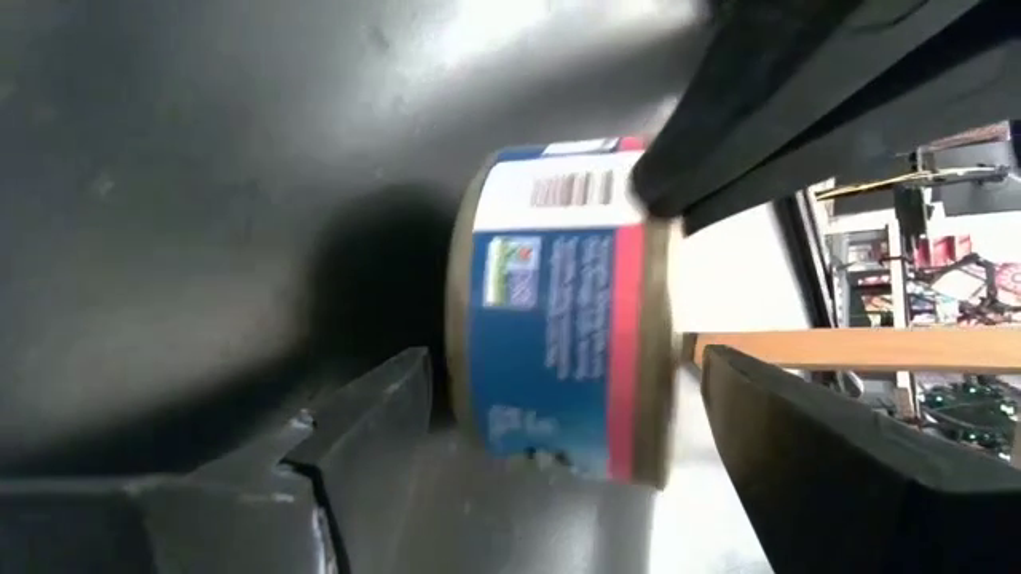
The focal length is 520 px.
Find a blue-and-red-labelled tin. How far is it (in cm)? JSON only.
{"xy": [559, 300], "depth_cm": 9.5}
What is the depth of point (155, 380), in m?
0.091
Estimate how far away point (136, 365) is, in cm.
8.9
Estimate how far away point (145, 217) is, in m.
0.091
